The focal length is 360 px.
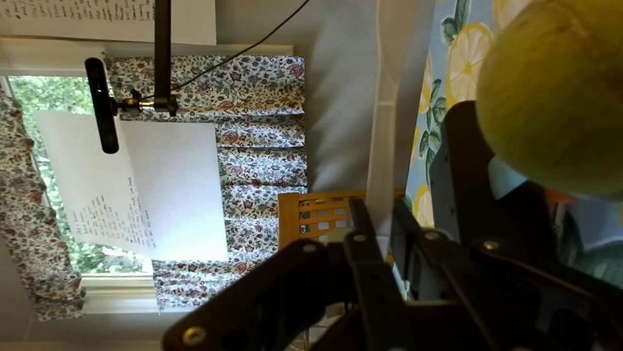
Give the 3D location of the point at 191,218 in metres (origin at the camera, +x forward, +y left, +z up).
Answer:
(1.445, 0.499, -0.162)

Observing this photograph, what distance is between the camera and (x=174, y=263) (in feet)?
5.00

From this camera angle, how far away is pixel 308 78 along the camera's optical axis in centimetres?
134.4

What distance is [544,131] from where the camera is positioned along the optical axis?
0.10 meters

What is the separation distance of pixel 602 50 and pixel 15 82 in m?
1.70

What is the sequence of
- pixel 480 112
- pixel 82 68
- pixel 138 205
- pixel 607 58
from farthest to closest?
pixel 138 205 > pixel 82 68 > pixel 480 112 > pixel 607 58

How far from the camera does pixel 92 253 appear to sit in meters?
1.59

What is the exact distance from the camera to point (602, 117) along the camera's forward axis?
0.293 feet

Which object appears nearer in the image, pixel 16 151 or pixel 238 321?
pixel 238 321

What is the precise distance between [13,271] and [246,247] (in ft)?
3.21

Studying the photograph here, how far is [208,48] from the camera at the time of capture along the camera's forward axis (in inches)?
48.64

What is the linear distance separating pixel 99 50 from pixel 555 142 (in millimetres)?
1442

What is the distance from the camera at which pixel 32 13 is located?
115.6 cm

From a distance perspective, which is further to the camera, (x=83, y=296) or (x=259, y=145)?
(x=83, y=296)

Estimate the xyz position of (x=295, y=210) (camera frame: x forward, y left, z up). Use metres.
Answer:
(1.320, 0.070, -0.119)

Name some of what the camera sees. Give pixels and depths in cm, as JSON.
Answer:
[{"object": "round yellow-green fruit", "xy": [559, 97], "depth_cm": 9.4}, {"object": "thin white plastic utensil", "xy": [384, 121], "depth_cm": 15.5}]

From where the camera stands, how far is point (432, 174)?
22.6cm

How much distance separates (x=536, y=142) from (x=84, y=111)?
155.7cm
